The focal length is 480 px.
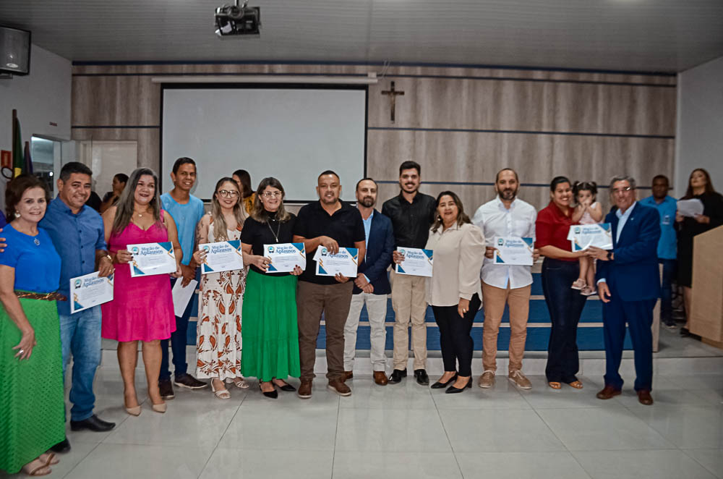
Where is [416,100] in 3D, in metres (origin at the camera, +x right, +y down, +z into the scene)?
(0.81, -2.07, 7.18)

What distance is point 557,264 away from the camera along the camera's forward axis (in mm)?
3514

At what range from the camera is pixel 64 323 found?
2.58 metres

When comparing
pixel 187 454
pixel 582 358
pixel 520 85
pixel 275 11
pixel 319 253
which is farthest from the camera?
pixel 520 85

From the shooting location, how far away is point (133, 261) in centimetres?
278

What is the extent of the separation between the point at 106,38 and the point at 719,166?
8288 millimetres

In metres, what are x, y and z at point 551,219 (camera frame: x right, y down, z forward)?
(1.39, -0.15, 3.53)

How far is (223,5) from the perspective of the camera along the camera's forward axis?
16.7ft

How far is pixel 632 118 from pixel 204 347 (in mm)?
7116

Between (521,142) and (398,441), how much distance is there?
18.8 feet

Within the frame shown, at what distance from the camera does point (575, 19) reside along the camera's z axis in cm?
542

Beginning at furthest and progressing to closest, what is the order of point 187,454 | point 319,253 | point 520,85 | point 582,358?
point 520,85, point 582,358, point 319,253, point 187,454

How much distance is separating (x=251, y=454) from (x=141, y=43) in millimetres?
5813

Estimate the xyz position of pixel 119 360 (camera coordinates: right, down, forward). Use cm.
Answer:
(-148, 74, 296)

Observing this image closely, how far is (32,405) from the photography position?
224 cm

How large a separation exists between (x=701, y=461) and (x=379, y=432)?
5.54ft

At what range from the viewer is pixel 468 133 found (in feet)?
23.8

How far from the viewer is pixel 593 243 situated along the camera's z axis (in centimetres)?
334

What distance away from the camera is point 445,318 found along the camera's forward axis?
11.5 ft

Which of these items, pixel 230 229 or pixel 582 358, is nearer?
pixel 230 229

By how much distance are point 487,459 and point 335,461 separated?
78cm

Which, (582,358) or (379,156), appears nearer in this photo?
(582,358)

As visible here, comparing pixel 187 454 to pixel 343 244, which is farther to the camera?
pixel 343 244
